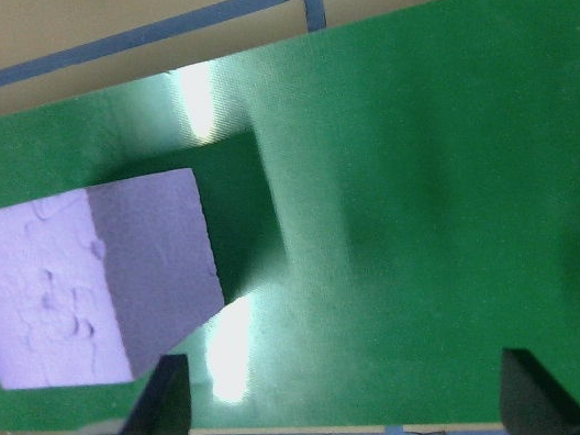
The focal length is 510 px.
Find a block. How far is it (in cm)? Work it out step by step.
Position in the image: (92, 283)
Opposite edges: (74, 191), (119, 382)
Size in the image = sqrt((119 - 74)^2 + (382 - 191)^2) = 196 px
Real size ≈ 6.0 cm
Distance = focal length * real size / size in the image = 510 * 6.0 / 196 = 15.6 cm
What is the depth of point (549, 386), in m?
0.122
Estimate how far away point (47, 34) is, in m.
0.303
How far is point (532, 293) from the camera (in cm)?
17.4
